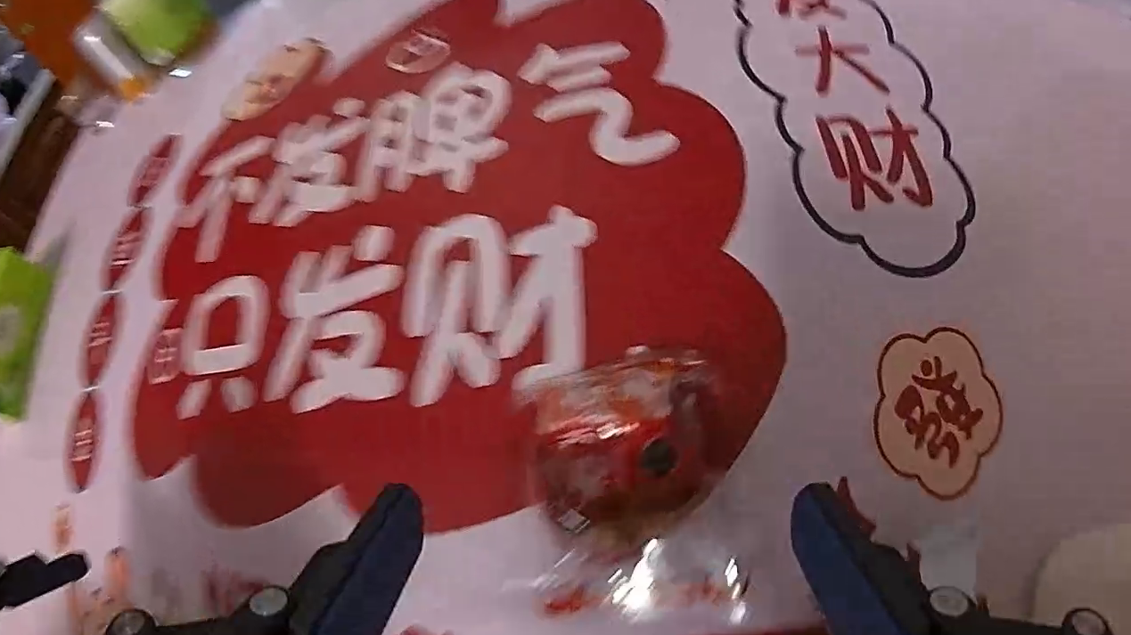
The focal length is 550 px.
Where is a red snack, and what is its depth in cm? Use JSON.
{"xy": [622, 441], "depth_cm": 13.7}
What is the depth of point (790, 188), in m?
0.190
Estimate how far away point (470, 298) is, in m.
0.196
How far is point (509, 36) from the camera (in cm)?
24.7
